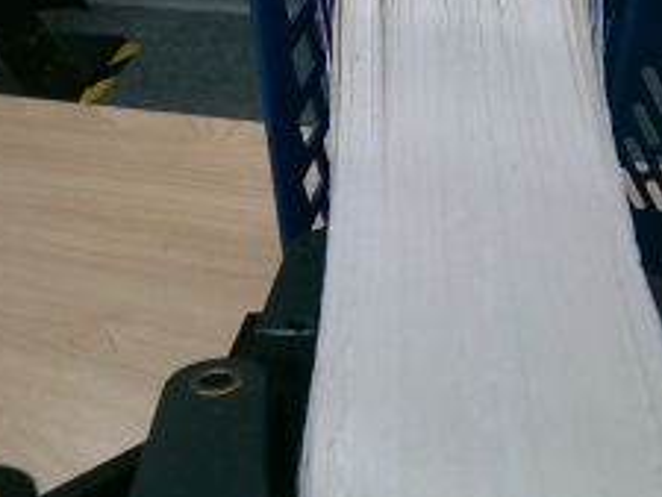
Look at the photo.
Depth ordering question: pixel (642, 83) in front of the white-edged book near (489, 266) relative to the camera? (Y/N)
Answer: N
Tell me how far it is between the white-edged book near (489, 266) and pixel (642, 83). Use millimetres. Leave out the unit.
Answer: 202
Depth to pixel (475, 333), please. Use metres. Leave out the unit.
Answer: 0.073
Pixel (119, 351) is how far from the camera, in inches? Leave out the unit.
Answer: 14.4
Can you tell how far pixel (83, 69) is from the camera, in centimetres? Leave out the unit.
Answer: 156.2
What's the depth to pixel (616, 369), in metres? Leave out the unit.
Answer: 0.069
